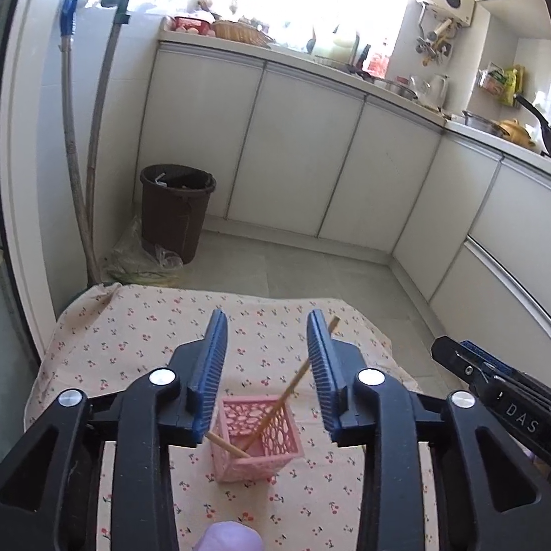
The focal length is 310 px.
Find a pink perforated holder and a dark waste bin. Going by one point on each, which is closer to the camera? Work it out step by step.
Pink perforated holder: at (239, 415), depth ≈ 30.7 cm
Dark waste bin: at (173, 209), depth ≈ 92.3 cm
Depths: 30.7 < 92.3
Closer to the camera: pink perforated holder
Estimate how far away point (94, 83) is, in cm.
56.3
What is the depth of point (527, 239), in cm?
68.5
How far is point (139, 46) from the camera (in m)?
0.750
